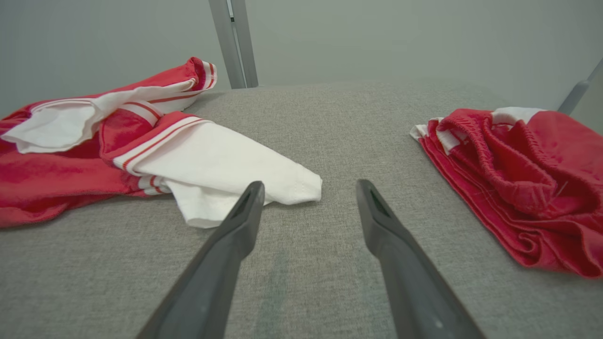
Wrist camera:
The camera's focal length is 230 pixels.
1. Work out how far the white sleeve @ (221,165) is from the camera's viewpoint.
About 163 mm
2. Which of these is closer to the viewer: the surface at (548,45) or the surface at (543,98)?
The surface at (548,45)
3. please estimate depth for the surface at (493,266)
About 133 mm
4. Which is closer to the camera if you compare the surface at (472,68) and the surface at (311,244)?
The surface at (311,244)
